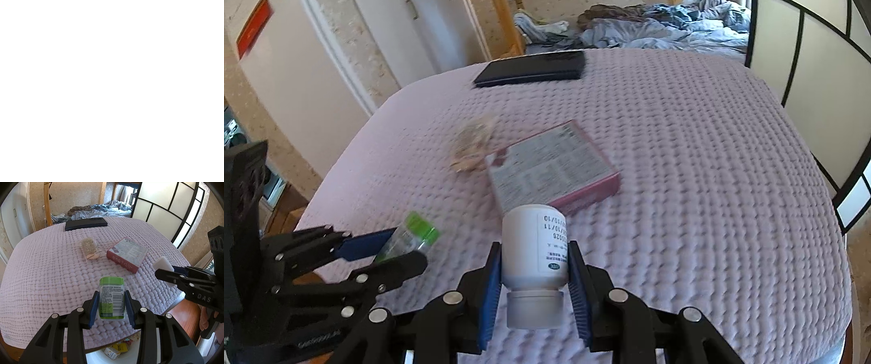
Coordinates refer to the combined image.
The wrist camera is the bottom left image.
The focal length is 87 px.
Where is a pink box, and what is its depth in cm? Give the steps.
Position in the image: (126, 254)
Opposite edges: (113, 245), (142, 261)
Apparent size = √((142 - 113)² + (261 - 245)²) = 33 px
Real size ≈ 7.6 cm
Depth = focal length · real size / apparent size = 87 · 7.6 / 33 = 20.0 cm
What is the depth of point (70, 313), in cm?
6.8
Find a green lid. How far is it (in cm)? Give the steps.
Position in the image: (111, 281)
Opposite edges: (99, 280), (123, 280)
Apparent size = 123 - 99 = 24 px
Real size ≈ 3.2 cm
Depth = focal length · real size / apparent size = 87 · 3.2 / 24 = 11.6 cm
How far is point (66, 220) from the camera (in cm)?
114.9
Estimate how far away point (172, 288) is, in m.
0.179
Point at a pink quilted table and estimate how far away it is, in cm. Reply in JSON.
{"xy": [42, 273], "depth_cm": 15.4}
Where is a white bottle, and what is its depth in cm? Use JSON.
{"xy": [163, 264], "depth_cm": 12.2}
